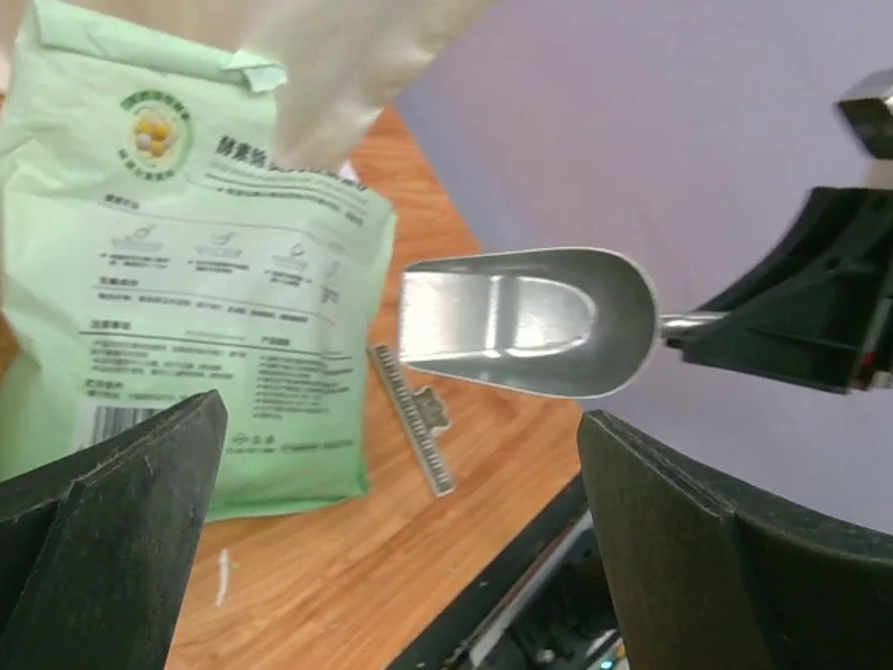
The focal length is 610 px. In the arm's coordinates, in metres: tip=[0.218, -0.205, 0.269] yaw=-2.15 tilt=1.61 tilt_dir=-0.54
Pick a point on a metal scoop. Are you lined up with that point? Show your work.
Metal scoop: at (526, 320)
Spot straight below the gripper: (63, 651)
Error right in the picture: about 0.121 m
Error up in the picture: about 0.146 m
Picture right, in the arm's axes = (cos(yaw), sin(yaw)) = (cos(-2.15), sin(-2.15)) = (-0.547, -0.837)
Picture up, in the arm's axes = (-sin(yaw), cos(yaw)) = (0.837, -0.547)
Move = error right * picture right + error up * picture up = 0.121 * (-0.547, -0.837) + 0.146 * (0.837, -0.547) = (0.056, -0.181) m
Target = tip + move = (0.218, -0.205) + (0.056, -0.181) = (0.274, -0.386) m
Length of the move = sqrt(0.056^2 + (-0.181)^2) = 0.189 m
Lined up (within 0.02 m)? 0.189 >= 0.02, so no
